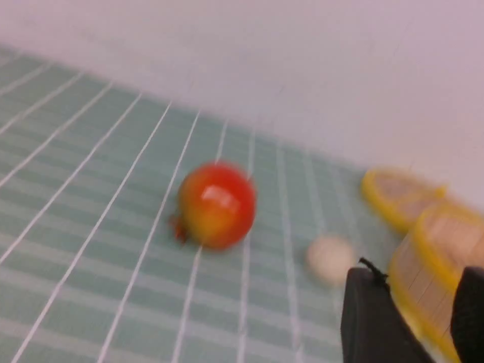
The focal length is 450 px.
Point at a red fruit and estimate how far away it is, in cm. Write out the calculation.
Location: (217, 195)
Opposite edges: (209, 247), (223, 163)
Apparent span = sqrt((223 - 209)^2 + (247 - 163)^2) = 85 px
Actual span ≈ 8.0 cm
Depth = focal length * actual span / apparent span = 450 * 8.0 / 85 = 42.4 cm
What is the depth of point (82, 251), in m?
0.386
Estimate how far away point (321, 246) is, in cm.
48.0
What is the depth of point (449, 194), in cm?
73.4
